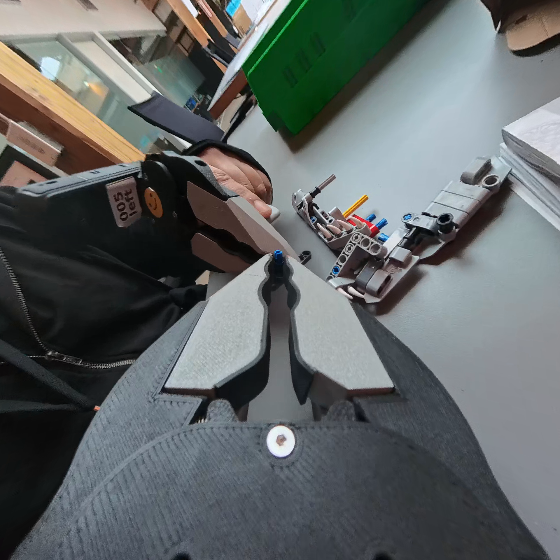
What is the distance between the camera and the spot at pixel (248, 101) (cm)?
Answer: 98 cm
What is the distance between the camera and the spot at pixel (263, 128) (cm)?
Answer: 53 cm
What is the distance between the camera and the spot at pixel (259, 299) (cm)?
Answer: 10 cm
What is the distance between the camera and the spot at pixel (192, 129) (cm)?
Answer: 122 cm
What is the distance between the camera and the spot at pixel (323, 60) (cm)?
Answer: 31 cm
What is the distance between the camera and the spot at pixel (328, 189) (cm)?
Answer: 25 cm
